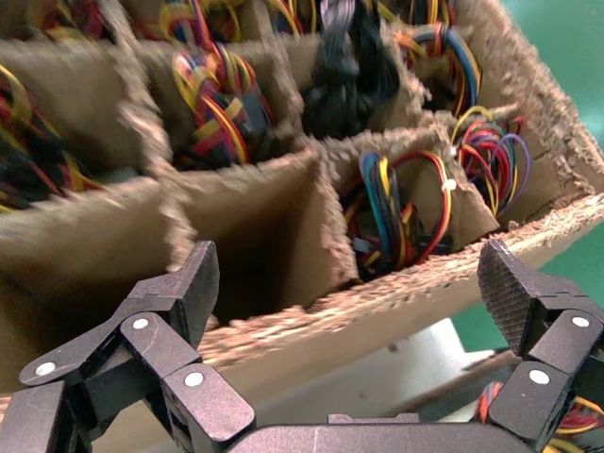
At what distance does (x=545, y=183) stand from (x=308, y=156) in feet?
0.64

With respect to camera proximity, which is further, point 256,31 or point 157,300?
point 256,31

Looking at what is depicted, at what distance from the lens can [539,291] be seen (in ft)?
0.36

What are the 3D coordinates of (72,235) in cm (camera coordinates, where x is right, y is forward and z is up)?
(-11.7, 21.4, -0.5)

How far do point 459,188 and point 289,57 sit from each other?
14.4 cm

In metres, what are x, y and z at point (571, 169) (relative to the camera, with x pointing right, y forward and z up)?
(0.200, 0.296, 0.042)

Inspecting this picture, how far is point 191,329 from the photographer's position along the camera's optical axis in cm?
11.9

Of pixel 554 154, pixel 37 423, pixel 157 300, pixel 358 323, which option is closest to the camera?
pixel 37 423

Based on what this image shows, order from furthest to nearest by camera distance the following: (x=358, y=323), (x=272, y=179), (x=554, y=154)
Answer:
(x=554, y=154)
(x=272, y=179)
(x=358, y=323)

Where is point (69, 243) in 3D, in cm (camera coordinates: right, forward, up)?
(-12.2, 22.1, -0.9)

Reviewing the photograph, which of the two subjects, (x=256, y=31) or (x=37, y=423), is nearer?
(x=37, y=423)

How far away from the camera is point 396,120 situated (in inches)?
12.24

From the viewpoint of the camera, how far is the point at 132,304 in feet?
0.36

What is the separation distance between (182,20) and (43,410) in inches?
9.48

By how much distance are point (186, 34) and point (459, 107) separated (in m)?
0.20

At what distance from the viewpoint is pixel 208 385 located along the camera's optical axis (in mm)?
80

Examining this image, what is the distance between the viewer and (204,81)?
223mm

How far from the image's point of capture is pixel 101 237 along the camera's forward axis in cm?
22.8

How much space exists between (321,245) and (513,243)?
11.5 centimetres

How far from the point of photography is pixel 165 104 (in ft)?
0.82

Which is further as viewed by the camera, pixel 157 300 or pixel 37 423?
pixel 157 300

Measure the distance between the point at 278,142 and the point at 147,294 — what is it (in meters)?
0.18

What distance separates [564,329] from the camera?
0.09m
